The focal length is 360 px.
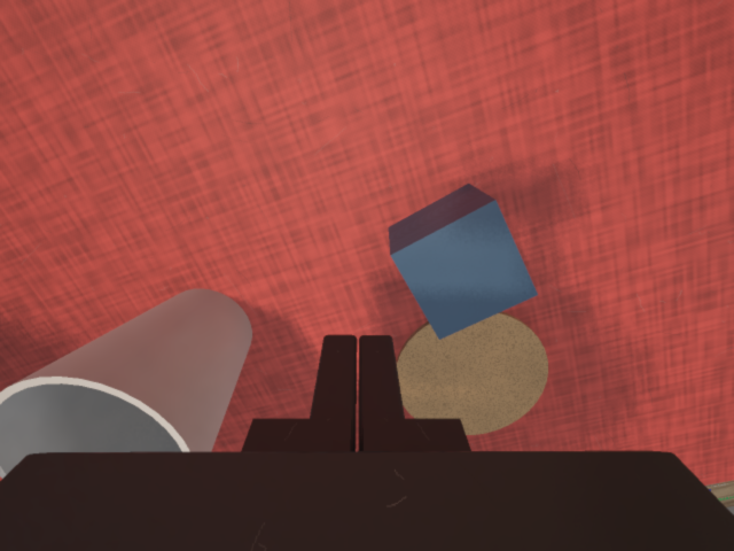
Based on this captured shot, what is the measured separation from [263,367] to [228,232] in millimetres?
94

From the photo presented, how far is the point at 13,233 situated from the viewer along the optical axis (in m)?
0.213

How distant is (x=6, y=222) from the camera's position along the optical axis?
0.210 m

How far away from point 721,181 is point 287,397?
283mm

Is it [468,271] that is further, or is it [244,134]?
[244,134]

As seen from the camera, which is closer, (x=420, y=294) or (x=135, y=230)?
(x=420, y=294)

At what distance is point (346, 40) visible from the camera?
0.170 m

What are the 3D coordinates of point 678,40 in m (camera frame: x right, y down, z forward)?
(0.143, -0.108, 0.166)

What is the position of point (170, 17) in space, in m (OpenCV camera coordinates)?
(-0.092, -0.121, 0.170)

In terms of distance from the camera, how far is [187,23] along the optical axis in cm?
17.0

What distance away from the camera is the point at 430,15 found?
0.166 metres

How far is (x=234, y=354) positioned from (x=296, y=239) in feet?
0.235

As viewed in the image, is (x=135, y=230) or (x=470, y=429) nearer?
(x=135, y=230)

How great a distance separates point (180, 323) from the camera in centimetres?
17.6

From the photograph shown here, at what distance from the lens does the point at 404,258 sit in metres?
0.158

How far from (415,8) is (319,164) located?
8.3cm

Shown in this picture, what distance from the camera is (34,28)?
17.3 centimetres
